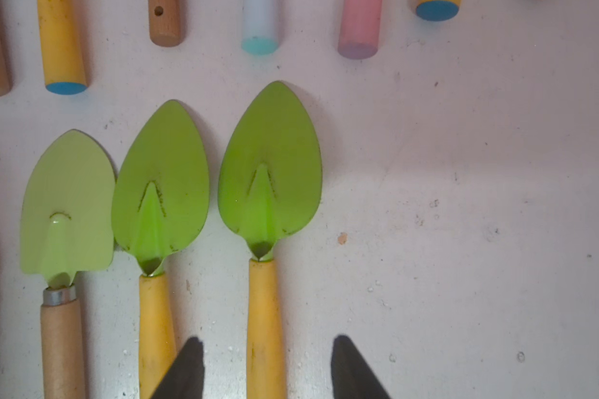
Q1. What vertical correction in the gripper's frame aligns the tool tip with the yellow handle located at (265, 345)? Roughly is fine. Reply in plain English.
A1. The up/down offset of the yellow handle located at (265, 345) from the tool axis, in the end effector's frame, is 8 centimeters down.

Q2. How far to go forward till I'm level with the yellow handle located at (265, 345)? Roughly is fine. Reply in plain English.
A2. Counting only the direction the gripper points, the yellow handle located at (265, 345) is ahead of the jaw tips by 7 centimeters.

